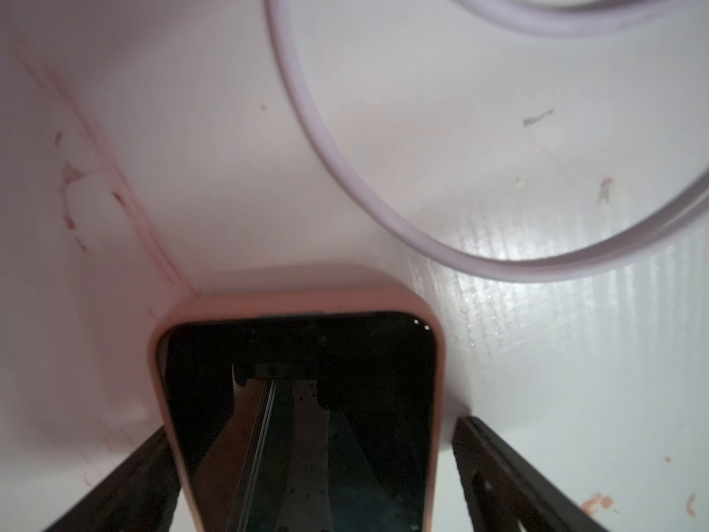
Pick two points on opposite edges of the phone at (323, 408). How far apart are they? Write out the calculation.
True size: about 7.2 cm
Edges: (161, 408), (440, 408)
Size in pixels = 440 - 161 = 279 px
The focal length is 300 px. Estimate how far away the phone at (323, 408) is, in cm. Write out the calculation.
Distance = focal length * true size / size in pixels = 300 * 7.2 / 279 = 7.7 cm
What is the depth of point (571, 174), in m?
0.072
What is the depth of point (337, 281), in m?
0.081
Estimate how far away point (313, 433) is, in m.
0.081
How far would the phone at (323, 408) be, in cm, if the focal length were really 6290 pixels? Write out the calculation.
Distance = focal length * true size / size in pixels = 6290 * 7.2 / 279 = 162.3 cm
